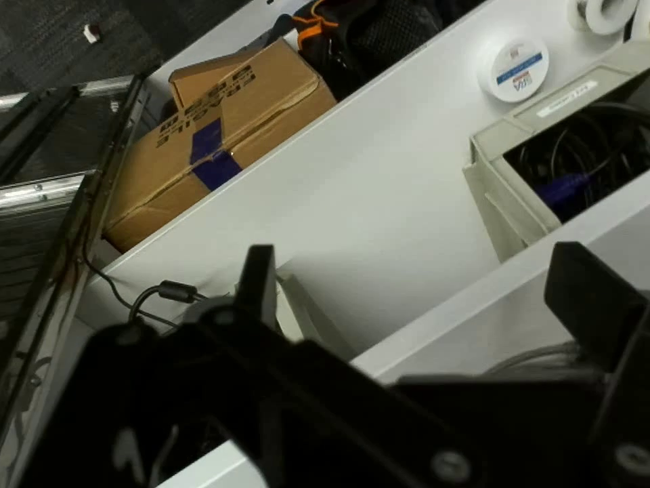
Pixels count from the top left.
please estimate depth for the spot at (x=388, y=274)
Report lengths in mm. 620
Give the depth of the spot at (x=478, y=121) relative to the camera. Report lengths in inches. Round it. 21
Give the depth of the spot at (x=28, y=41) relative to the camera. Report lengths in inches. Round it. 53
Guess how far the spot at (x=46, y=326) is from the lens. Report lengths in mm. 461
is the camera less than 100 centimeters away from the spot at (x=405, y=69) Yes
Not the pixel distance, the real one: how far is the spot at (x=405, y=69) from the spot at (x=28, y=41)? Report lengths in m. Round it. 1.27
